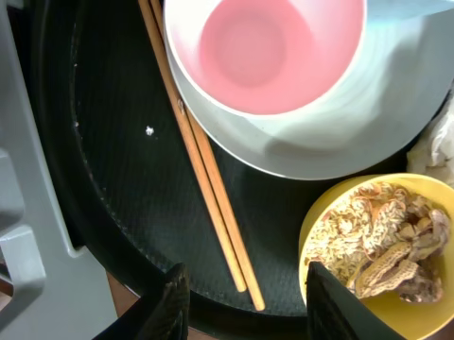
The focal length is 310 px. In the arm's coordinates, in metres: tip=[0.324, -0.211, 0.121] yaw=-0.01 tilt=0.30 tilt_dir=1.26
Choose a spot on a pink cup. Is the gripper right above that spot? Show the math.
Pink cup: at (264, 47)
Going straight down, the gripper lands at: (232, 188)
Gap right in the picture ≈ 0.019 m
Gap up in the picture ≈ 0.094 m
Picture right, in the arm's axes = (cos(yaw), sin(yaw)) = (cos(-0.01), sin(-0.01)) = (1.000, -0.010)
Picture up, in the arm's axes = (-sin(yaw), cos(yaw)) = (0.010, 1.000)
Move = gap right · picture right + gap up · picture up = 0.019 · (1.000, -0.010) + 0.094 · (0.010, 1.000) = (0.020, 0.094) m
Goal = tip + move = (0.324, -0.211) + (0.020, 0.094) = (0.344, -0.117) m
Distance to move = √(0.020² + 0.094²) = 0.096 m
Lined up (within 0.02 m)? 0.096 ≥ 0.02, so no
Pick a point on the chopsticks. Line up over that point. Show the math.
Chopsticks: at (200, 175)
Going straight down, the gripper lands at: (232, 188)
Gap right in the picture ≈ -0.022 m
Gap up in the picture ≈ 0.011 m
Picture right, in the arm's axes = (cos(yaw), sin(yaw)) = (cos(-0.01), sin(-0.01)) = (1.000, -0.010)
Picture up, in the arm's axes = (-sin(yaw), cos(yaw)) = (0.010, 1.000)
Move = gap right · picture right + gap up · picture up = -0.022 · (1.000, -0.010) + 0.011 · (0.010, 1.000) = (-0.022, 0.011) m
Goal = tip + move = (0.324, -0.211) + (-0.022, 0.011) = (0.302, -0.200) m
Distance to move = √((-0.022)² + 0.011²) = 0.025 m
Lined up already (within 0.02 m)? 0.025 ≥ 0.02, so no
